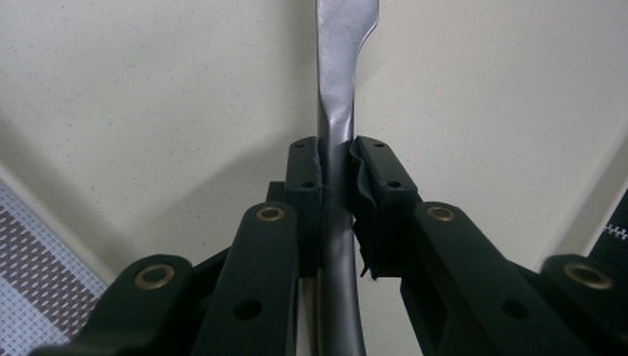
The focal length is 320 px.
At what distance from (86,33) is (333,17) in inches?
3.02

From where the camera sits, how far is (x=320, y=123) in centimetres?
10.4

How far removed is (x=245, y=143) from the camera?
0.366ft

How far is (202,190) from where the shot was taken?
10.4 centimetres

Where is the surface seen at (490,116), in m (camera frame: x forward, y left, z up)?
(0.155, -0.087, 0.030)

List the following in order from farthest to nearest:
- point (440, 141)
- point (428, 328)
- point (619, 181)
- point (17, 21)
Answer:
point (619, 181)
point (440, 141)
point (17, 21)
point (428, 328)

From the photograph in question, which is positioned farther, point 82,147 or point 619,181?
point 619,181

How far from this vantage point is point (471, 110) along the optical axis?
151mm

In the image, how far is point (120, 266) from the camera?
9.1 cm

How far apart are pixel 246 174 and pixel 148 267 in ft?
0.176

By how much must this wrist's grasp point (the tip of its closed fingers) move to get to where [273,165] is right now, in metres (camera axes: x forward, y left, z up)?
(0.002, 0.025, 0.011)

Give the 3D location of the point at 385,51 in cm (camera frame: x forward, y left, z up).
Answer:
(13.8, -3.2, 5.4)

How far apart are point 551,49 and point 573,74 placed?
21mm

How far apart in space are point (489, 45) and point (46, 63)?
0.600 ft

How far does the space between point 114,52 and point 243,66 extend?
40mm

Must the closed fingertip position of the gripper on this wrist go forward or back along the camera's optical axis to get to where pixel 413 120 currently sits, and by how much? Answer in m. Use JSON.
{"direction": "forward", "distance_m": 0.026}

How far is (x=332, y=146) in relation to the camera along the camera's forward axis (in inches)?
3.98

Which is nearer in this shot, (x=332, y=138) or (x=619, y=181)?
(x=332, y=138)

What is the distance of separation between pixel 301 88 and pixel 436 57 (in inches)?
2.74

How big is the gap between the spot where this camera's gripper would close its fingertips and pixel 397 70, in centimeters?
6.5

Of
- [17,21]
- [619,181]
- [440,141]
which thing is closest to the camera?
[17,21]

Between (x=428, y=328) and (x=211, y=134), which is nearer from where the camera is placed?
(x=428, y=328)

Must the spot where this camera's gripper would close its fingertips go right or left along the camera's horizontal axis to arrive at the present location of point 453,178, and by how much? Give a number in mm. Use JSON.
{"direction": "right", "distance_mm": 52}

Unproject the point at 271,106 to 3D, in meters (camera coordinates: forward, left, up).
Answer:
(0.117, 0.015, 0.026)

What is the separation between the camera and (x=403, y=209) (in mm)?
77

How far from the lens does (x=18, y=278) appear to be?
0.282 feet

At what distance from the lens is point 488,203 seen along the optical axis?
0.148 metres
